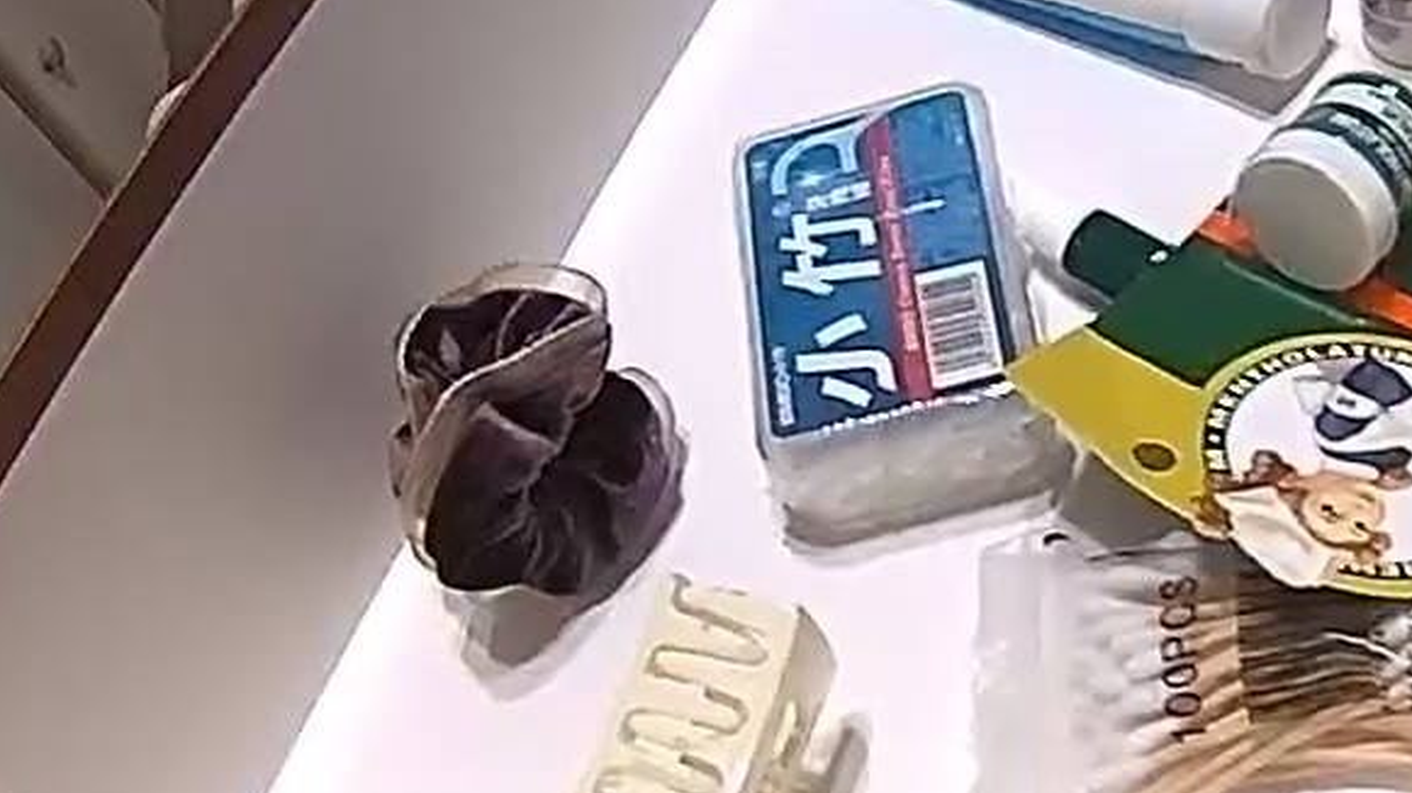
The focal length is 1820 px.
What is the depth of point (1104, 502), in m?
0.347
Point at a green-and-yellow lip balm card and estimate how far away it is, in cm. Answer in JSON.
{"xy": [1345, 429], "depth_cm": 32.5}
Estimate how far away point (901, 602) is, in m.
0.351
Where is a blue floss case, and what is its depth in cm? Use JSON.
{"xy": [884, 319], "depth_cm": 34.6}
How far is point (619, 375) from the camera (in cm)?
36.4
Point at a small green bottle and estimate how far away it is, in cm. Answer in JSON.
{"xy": [1345, 161], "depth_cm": 33.0}
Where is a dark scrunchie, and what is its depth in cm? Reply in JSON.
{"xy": [531, 463], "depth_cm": 33.4}
